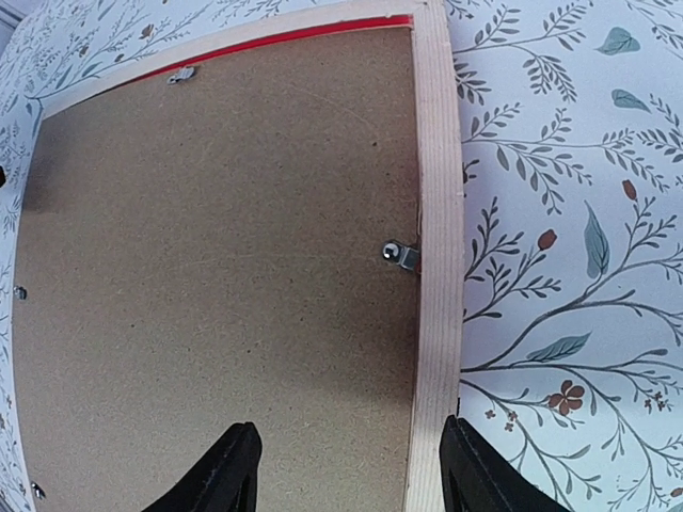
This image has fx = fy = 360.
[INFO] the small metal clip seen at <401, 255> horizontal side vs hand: right
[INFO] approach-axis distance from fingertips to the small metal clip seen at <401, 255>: 7 cm
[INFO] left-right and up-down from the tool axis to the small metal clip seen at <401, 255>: right by 2 cm, up by 3 cm
